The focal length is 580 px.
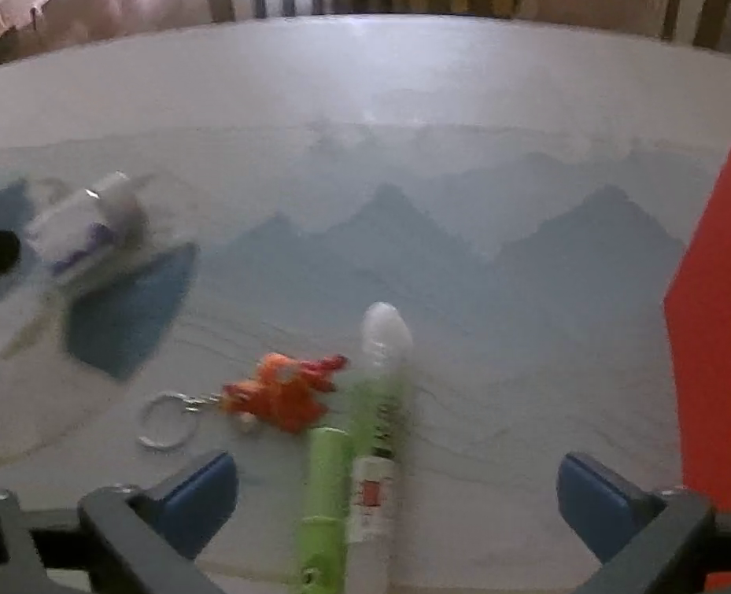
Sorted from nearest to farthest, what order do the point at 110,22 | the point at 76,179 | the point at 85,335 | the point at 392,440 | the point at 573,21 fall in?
1. the point at 392,440
2. the point at 85,335
3. the point at 76,179
4. the point at 573,21
5. the point at 110,22

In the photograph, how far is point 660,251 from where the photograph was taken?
0.960ft

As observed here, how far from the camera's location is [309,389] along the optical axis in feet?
0.79

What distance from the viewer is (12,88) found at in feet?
1.56

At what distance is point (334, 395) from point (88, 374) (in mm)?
123

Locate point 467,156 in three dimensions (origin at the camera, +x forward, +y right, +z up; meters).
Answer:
(0.348, 0.060, 0.084)

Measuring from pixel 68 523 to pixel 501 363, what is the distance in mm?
206

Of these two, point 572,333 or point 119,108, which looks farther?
point 119,108

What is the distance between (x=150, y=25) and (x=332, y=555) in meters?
2.60

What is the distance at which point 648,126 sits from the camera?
367 millimetres

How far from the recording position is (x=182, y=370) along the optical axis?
26.5cm

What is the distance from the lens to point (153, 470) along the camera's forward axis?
0.23 metres

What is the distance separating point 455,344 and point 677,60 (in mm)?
361

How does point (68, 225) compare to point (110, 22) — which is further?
point (110, 22)

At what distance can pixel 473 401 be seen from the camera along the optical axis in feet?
0.80

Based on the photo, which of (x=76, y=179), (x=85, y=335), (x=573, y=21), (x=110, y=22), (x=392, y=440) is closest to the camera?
(x=392, y=440)

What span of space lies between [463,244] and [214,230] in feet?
0.44

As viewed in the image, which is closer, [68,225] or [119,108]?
[68,225]

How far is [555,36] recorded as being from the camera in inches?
17.85

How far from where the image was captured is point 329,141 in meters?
0.37

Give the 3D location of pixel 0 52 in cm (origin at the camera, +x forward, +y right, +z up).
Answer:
(209.3, -159.9, 109.3)

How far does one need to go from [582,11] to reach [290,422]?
0.81 m

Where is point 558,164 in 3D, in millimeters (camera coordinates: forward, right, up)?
(341, 115, 81)
